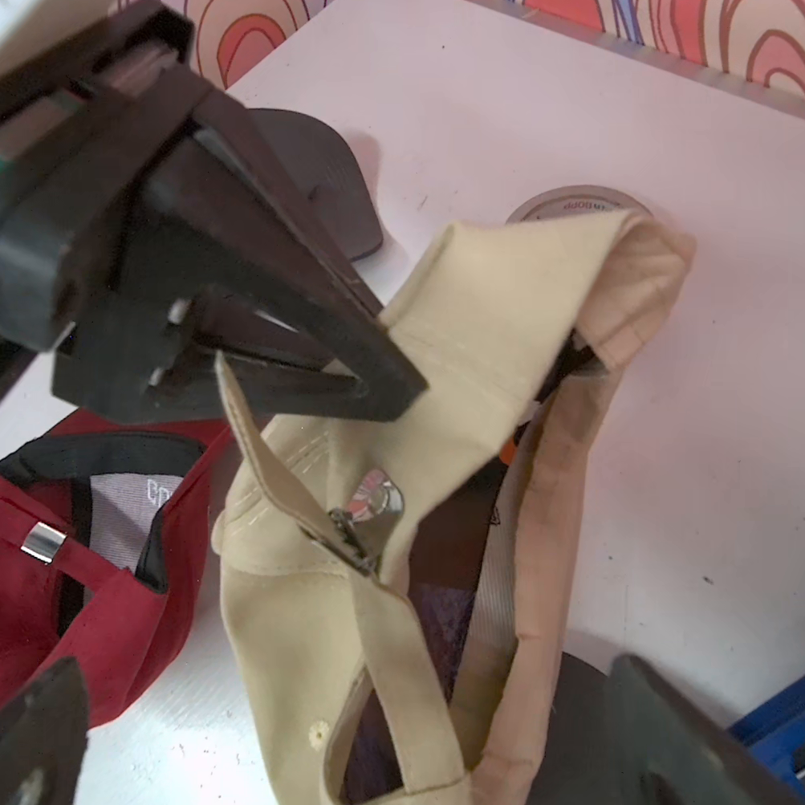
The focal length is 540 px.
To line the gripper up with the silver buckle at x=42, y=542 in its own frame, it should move 19 cm to the left and 15 cm down.
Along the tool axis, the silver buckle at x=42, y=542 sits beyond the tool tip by 19 cm.
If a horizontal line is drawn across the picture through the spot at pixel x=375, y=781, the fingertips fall above it.
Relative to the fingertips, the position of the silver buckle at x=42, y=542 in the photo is higher.
